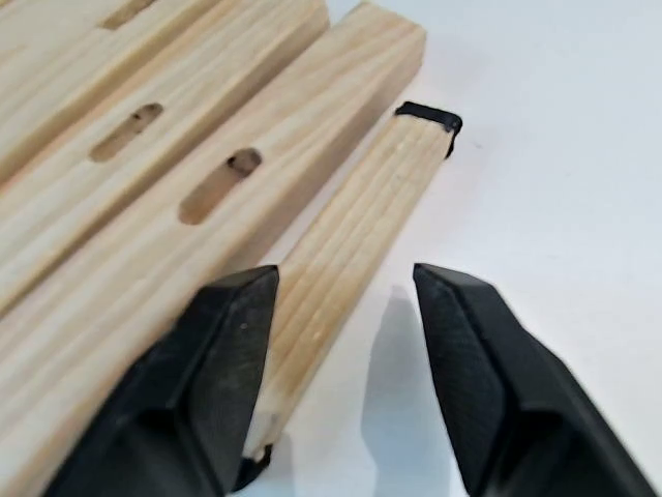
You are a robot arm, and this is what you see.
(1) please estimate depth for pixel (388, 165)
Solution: Maybe 12.2 centimetres.
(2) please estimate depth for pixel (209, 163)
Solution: Maybe 10.7 centimetres.
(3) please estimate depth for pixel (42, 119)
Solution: Maybe 11.0 centimetres.
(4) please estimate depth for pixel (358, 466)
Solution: Maybe 8.9 centimetres.
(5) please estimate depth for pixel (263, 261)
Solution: Maybe 11.6 centimetres.
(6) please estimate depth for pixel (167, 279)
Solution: Maybe 8.9 centimetres.
